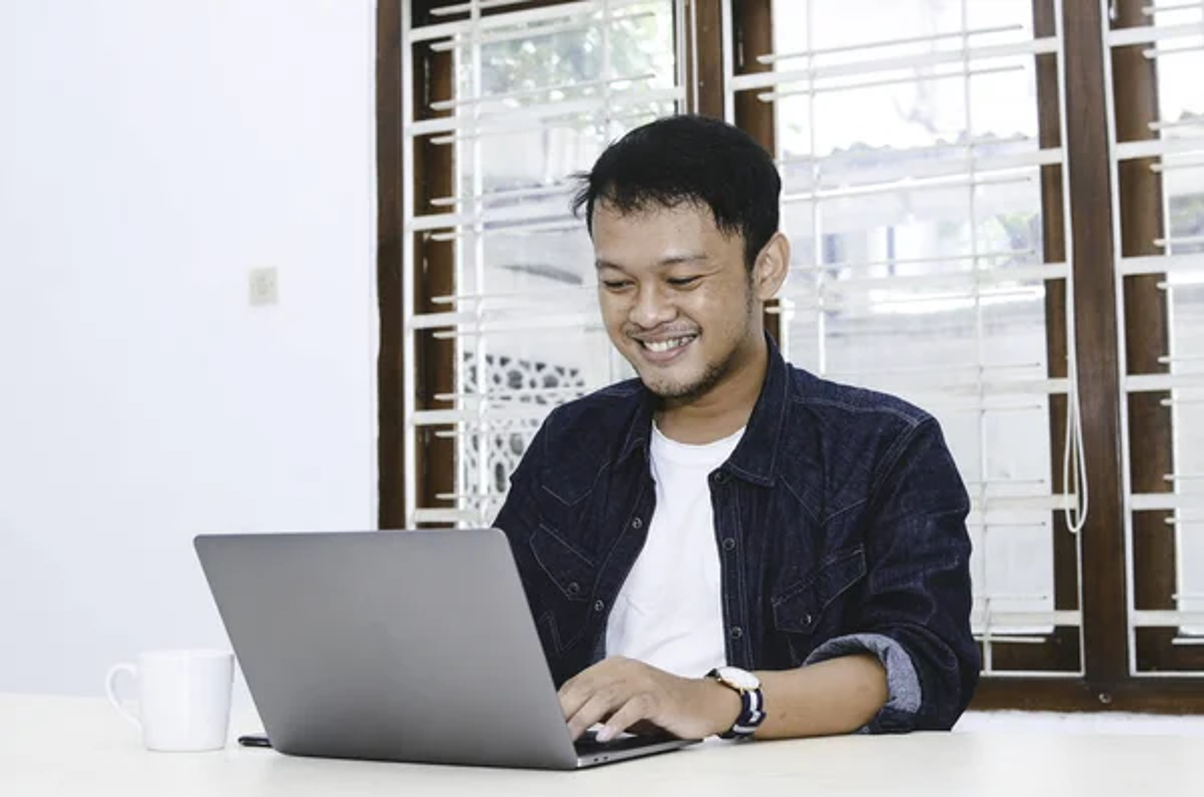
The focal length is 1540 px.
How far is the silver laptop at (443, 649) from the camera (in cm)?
115.4
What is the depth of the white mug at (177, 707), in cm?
130.3
